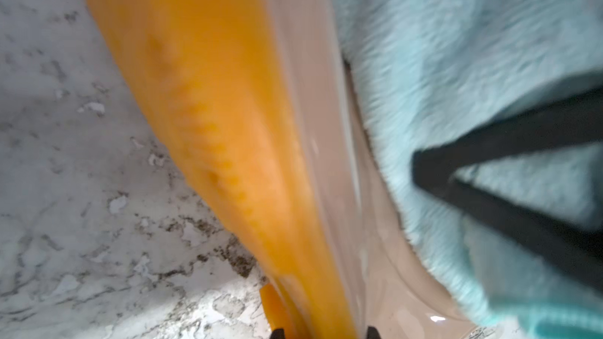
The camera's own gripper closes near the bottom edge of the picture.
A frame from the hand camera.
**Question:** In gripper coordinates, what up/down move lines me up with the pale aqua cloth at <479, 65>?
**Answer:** 87 mm up

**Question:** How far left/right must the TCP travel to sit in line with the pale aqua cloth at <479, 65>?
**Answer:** 45 mm right

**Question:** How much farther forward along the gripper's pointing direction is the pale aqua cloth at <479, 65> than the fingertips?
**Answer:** 15 mm

